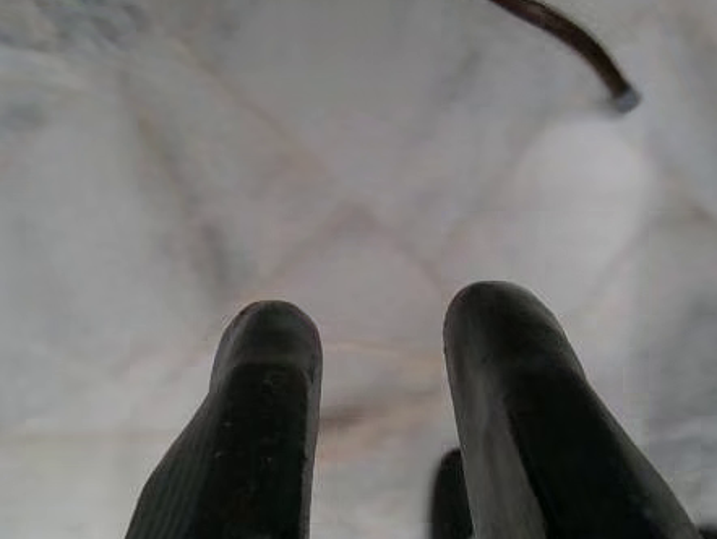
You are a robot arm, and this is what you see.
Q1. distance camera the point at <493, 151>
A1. 71.5 centimeters.

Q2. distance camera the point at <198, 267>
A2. 68.5 centimeters.

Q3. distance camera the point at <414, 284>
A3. 68.5 centimeters.

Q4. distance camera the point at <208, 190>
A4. 70.3 centimeters.

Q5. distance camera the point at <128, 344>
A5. 66.9 centimeters.

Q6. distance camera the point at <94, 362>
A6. 66.6 centimeters.

